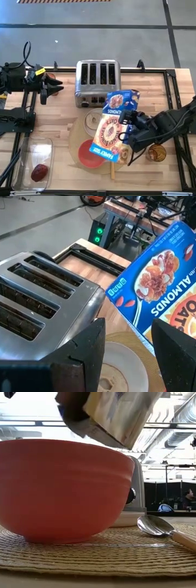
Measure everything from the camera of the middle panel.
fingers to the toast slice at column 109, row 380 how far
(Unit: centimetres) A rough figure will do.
The toast slice at column 109, row 380 is 37 cm away.

